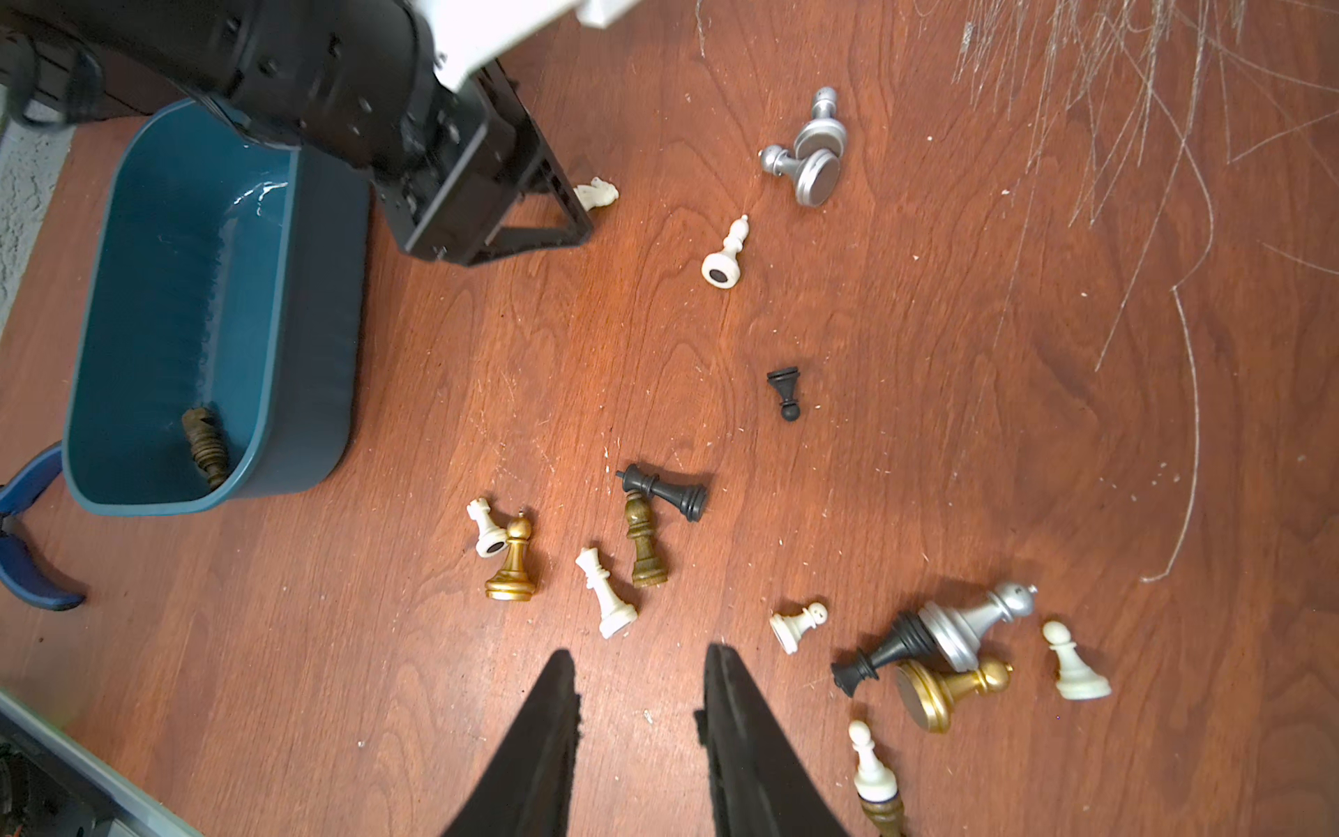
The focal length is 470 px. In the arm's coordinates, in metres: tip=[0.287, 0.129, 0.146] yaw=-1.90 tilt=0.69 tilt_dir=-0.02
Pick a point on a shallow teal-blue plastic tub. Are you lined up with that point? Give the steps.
Shallow teal-blue plastic tub: at (225, 294)
Spot straight below the gripper: (720, 581)
Error right in the image: about -0.361 m
Error up in the image: about 0.173 m
Image right, in the arm's axes = (cos(yaw), sin(yaw)) = (cos(-1.90), sin(-1.90)) = (-0.323, -0.946)
Image up, in the arm's axes = (-sin(yaw), cos(yaw)) = (0.946, -0.323)
Move = error right * image right + error up * image up = -0.361 * (-0.323, -0.946) + 0.173 * (0.946, -0.323) = (0.280, 0.286) m
Goal = tip + move = (0.287, 0.129) + (0.280, 0.286) = (0.567, 0.415) m
Length of the move = sqrt(0.280^2 + 0.286^2) = 0.400 m
Lined up (within 0.02 m)? 0.400 >= 0.02, so no
